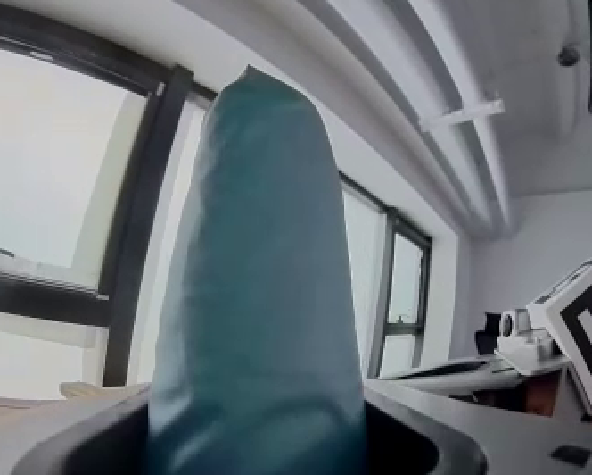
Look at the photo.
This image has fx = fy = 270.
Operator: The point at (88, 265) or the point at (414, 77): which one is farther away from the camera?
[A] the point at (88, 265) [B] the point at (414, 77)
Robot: [B]
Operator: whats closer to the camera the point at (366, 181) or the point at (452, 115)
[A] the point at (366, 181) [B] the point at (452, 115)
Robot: [B]
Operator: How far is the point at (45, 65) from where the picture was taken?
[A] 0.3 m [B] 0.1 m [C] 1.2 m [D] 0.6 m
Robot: [D]
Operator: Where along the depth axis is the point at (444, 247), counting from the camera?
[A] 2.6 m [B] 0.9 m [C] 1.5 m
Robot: [A]
